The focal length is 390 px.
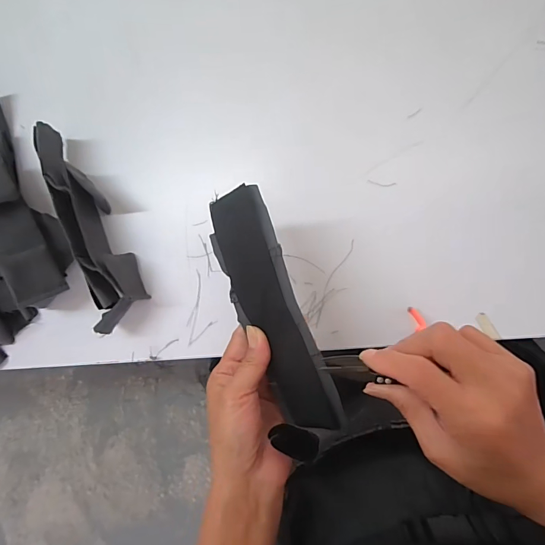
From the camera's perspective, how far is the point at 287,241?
0.377m

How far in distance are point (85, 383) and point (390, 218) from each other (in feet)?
4.194

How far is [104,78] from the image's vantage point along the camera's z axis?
0.411m

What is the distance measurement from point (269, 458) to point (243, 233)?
6.16 inches

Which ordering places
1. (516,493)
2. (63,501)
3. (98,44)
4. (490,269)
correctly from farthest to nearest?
(63,501) → (98,44) → (490,269) → (516,493)

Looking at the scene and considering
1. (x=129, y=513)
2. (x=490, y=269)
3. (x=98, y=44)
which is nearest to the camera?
(x=490, y=269)

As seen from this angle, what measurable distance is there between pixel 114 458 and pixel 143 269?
3.816ft

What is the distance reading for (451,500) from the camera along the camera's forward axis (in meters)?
0.305

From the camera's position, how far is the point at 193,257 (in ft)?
1.259

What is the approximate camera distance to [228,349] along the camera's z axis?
0.297 meters

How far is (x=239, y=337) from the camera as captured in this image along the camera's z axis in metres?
0.297

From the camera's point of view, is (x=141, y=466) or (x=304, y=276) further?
(x=141, y=466)

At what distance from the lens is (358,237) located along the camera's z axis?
0.362 meters

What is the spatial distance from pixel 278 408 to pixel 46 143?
32.1cm

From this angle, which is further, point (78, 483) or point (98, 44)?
point (78, 483)

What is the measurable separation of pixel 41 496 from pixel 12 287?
1444mm

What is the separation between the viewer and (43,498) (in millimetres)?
1400

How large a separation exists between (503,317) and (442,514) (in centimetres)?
17.1

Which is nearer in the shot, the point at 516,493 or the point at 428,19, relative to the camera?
the point at 516,493

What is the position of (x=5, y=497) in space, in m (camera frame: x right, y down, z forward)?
(-0.995, 0.839, 1.436)

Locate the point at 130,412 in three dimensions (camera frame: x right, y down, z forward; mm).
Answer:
(-466, 461, 1271)

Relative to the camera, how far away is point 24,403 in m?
1.355

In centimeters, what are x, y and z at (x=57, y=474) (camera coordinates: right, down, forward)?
(-76.7, 71.9, 137.6)
